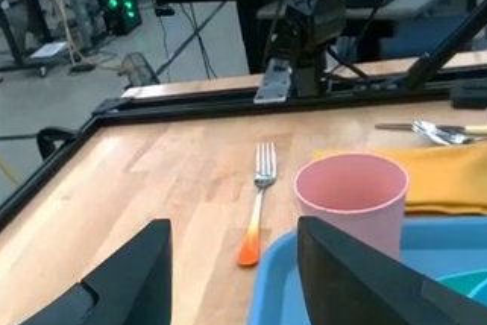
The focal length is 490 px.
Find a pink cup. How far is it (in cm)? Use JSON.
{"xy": [351, 186], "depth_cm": 40.4}
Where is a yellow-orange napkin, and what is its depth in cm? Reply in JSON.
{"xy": [465, 178], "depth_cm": 49.7}
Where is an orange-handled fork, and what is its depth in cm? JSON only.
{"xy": [266, 164], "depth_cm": 63.6}
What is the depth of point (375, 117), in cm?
70.0
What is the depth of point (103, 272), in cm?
7.8
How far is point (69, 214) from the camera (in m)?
0.651
